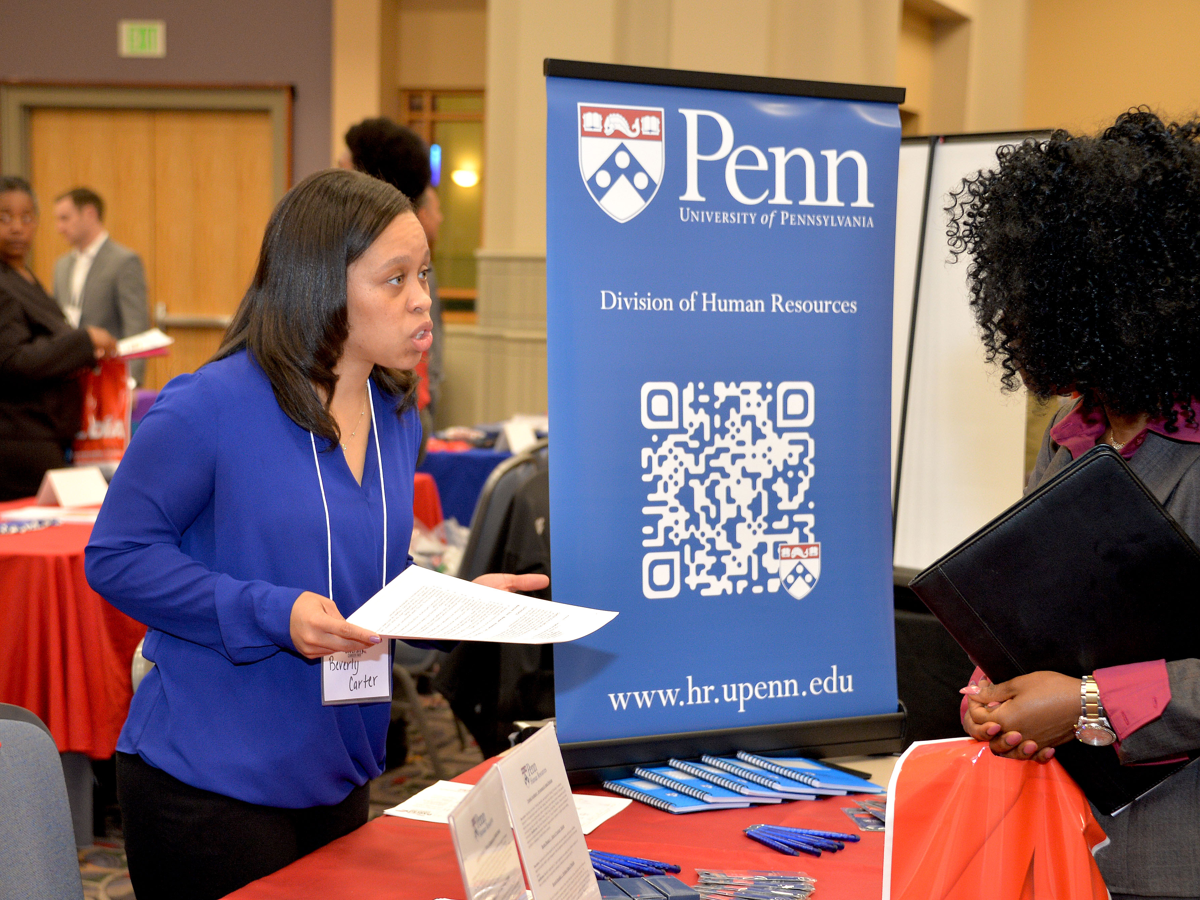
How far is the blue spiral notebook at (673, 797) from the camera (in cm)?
186.9
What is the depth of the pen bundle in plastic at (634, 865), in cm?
153.9
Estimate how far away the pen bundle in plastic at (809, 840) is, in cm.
170.0
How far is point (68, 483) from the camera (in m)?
4.20
